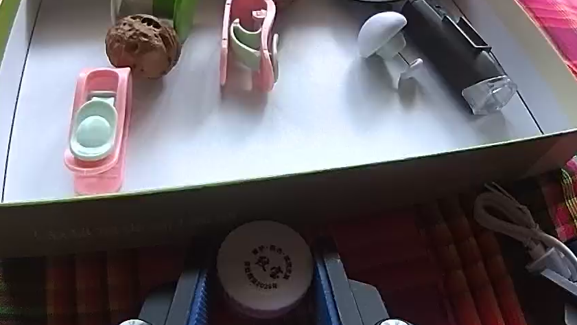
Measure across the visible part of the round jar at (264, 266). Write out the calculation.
Actual size: about 2.7 cm
Opposite edges: (264, 220), (264, 318)
Size in pixels = 318 - 220 = 98 px
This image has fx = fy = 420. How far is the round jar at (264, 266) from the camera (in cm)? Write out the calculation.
Distance from the camera = focal length * actual size / size in pixels = 420 * 2.7 / 98 = 11.6 cm
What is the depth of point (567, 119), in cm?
15.9
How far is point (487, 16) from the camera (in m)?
0.204
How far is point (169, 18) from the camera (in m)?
0.164
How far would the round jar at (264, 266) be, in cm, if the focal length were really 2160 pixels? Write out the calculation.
Distance from the camera = focal length * actual size / size in pixels = 2160 * 2.7 / 98 = 59.5 cm
